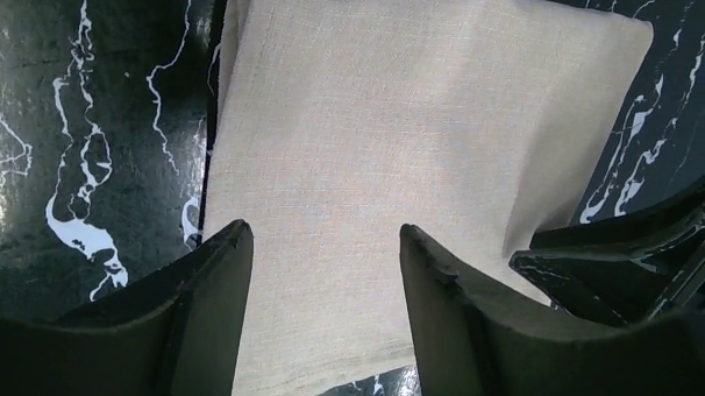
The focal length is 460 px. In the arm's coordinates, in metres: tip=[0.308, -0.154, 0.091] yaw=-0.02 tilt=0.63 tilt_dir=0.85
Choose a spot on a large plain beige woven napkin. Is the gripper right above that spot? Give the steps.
Large plain beige woven napkin: at (391, 99)
Spot straight below the gripper: (261, 157)
Offset right in the image ≈ 0.068 m
Offset up in the image ≈ 0.023 m
Image right, in the arm's axes = (cos(yaw), sin(yaw)) = (cos(-0.02), sin(-0.02)) = (1.000, -0.020)
Image up, in the arm's axes = (-sin(yaw), cos(yaw)) = (0.020, 1.000)
Move = offset right · image right + offset up · image up = 0.068 · (1.000, -0.020) + 0.023 · (0.020, 1.000) = (0.068, 0.022) m
New position = tip + move = (0.308, -0.154) + (0.068, 0.022) = (0.376, -0.132) m
Length of the move = √(0.068² + 0.022²) = 0.071 m
Lined up (within 0.02 m)? 0.071 ≥ 0.02, so no
